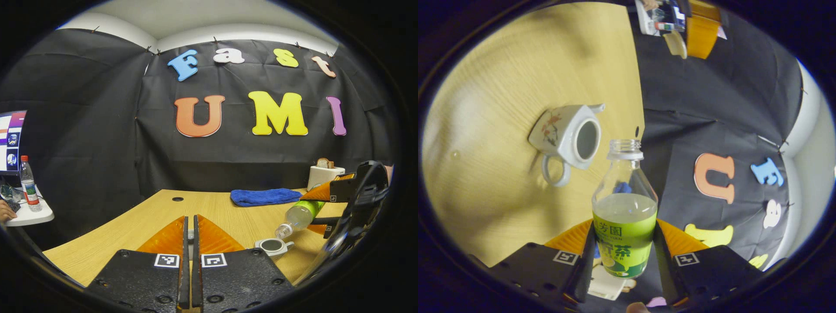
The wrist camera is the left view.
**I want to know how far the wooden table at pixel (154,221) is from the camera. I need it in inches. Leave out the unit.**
14.7

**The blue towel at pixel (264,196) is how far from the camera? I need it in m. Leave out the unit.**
0.585

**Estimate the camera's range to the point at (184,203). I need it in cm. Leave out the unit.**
57.2

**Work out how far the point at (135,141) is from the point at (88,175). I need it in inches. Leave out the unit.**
16.2

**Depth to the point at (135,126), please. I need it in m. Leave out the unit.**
0.845

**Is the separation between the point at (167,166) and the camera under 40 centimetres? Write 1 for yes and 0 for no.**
0

